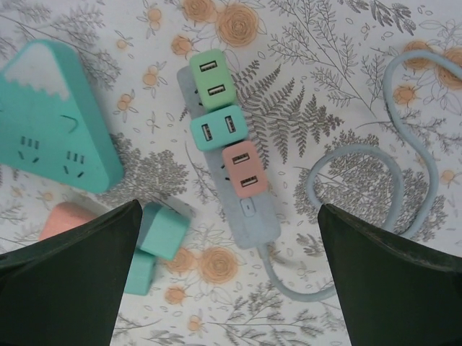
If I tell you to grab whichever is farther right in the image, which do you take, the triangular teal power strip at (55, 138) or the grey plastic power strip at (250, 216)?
the grey plastic power strip

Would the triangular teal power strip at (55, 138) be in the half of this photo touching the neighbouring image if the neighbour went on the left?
yes

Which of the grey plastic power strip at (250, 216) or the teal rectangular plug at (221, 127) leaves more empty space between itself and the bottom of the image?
the teal rectangular plug

